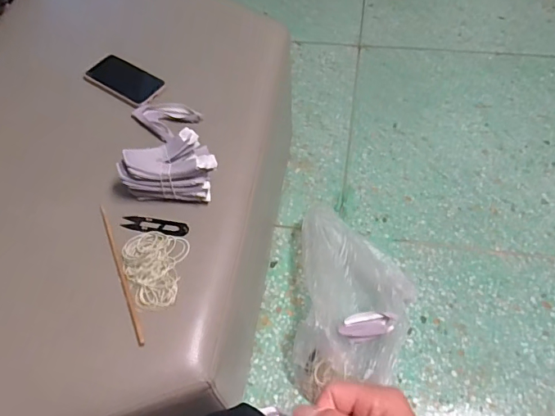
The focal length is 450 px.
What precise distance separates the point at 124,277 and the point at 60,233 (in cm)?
47.0

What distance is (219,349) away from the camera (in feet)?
1.976

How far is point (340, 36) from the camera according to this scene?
4.983 feet

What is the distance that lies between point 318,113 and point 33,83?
2.383 feet

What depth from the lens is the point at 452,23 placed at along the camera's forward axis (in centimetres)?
152.4

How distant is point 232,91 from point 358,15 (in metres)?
0.935

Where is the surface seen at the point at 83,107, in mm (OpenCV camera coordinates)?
(-419, -217, 985)

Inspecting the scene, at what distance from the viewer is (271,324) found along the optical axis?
963 millimetres

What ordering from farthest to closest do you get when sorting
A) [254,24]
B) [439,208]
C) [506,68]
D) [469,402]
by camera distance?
1. [506,68]
2. [439,208]
3. [254,24]
4. [469,402]

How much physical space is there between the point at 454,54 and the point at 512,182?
50.2 centimetres

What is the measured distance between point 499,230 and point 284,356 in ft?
1.941

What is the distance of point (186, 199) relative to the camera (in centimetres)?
68.2

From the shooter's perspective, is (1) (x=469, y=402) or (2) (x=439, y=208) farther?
(2) (x=439, y=208)

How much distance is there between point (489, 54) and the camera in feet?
4.711

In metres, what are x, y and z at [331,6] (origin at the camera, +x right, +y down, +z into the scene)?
(0.191, -0.716, 1.621)

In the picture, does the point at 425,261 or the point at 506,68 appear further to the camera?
the point at 506,68

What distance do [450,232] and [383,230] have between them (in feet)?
0.514

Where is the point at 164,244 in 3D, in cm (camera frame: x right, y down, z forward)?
(-15.8, 5.1, 63.8)

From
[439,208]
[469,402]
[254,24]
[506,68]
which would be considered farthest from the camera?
[506,68]

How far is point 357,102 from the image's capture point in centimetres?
133.4

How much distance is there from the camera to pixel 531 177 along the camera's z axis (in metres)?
1.161

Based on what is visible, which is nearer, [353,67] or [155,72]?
[155,72]

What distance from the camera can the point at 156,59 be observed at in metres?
0.947
